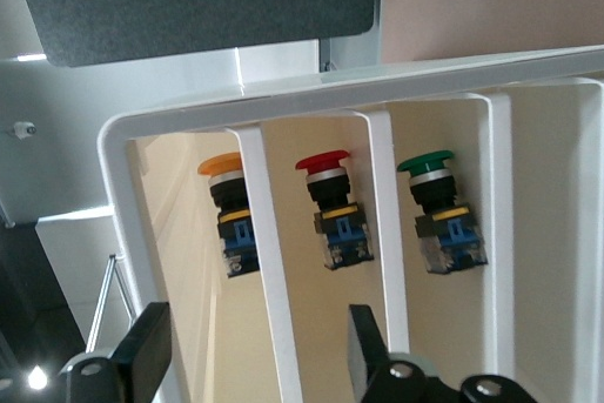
pixel of the button	(x=226, y=205)
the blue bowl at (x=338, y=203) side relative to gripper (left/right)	no blue bowl visible
